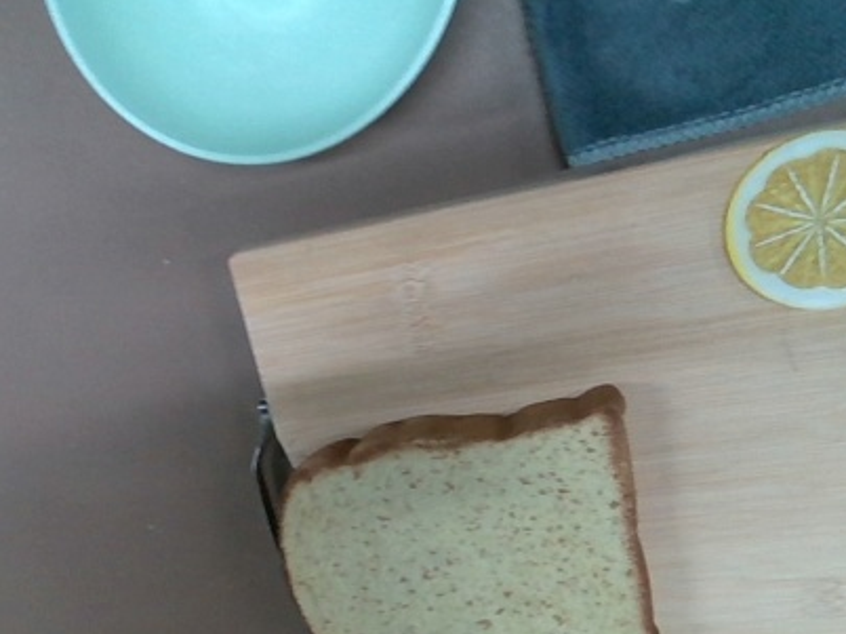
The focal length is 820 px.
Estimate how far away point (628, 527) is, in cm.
30.1
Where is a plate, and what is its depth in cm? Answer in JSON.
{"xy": [251, 7], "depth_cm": 28.1}
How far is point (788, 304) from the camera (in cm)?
27.2
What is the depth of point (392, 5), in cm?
25.4
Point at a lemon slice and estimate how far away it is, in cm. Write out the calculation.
Position in the image: (832, 213)
Endpoints: (829, 131), (829, 308)
Span in pixels = 308 − 131 = 177 px
Real span ≈ 5.8 cm
Depth = focal length × real span ÷ span in pixels = 820 × 5.8 ÷ 177 = 26.9 cm
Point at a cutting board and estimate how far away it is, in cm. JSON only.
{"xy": [794, 434], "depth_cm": 29.0}
